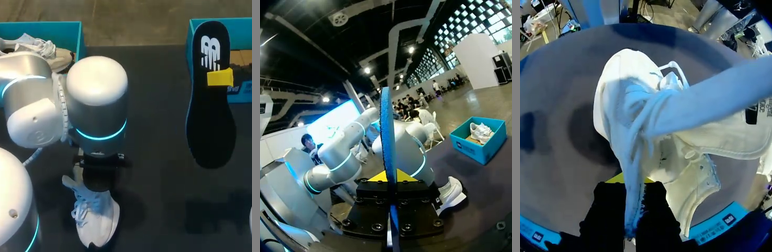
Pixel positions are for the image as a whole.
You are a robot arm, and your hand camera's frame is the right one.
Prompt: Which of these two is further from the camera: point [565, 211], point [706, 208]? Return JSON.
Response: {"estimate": "point [706, 208]"}

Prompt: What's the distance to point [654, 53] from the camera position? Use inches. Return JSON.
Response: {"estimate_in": 7.7}

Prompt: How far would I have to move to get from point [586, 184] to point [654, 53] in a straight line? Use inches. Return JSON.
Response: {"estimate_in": 12.2}

